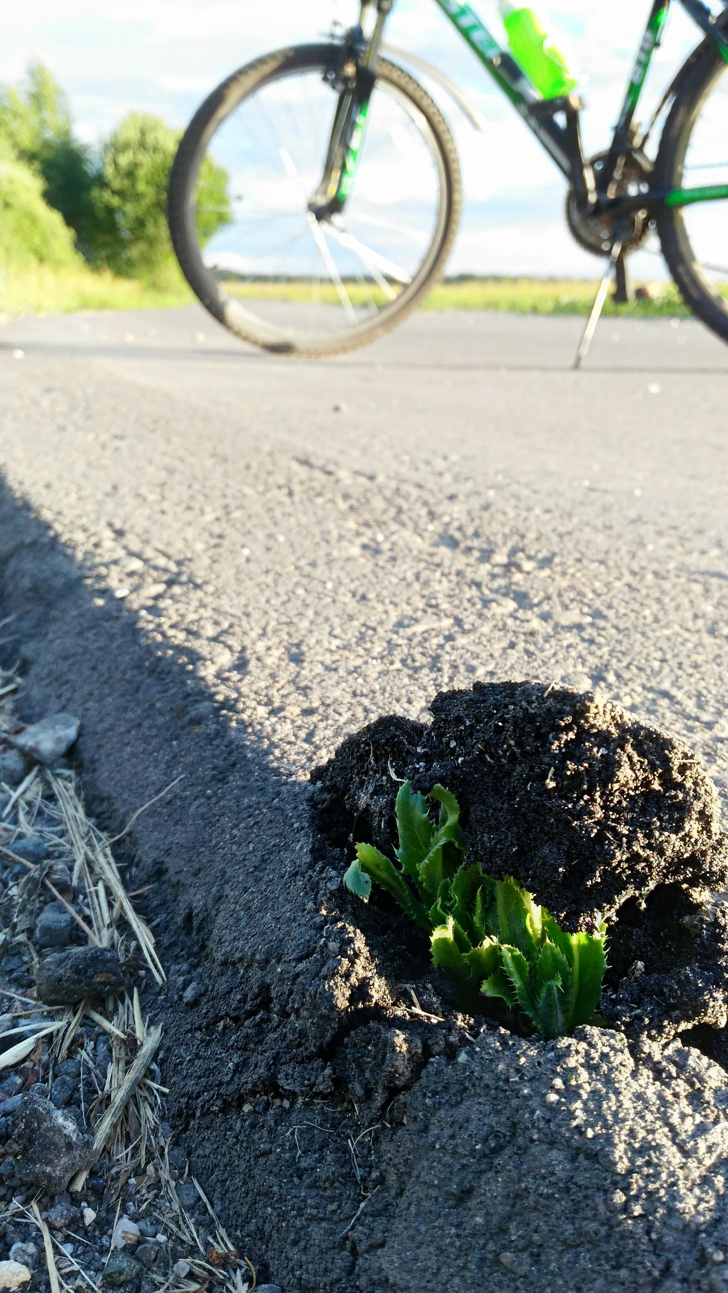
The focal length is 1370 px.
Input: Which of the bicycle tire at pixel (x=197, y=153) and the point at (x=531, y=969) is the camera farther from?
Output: the bicycle tire at pixel (x=197, y=153)
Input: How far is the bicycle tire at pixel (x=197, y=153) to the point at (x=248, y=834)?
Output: around 1.94 m
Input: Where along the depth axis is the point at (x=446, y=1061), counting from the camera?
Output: around 1.47 m
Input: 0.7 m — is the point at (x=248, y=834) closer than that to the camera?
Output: no
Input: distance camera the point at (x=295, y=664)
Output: around 1.92 m
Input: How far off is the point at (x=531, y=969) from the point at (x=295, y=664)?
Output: around 0.60 m
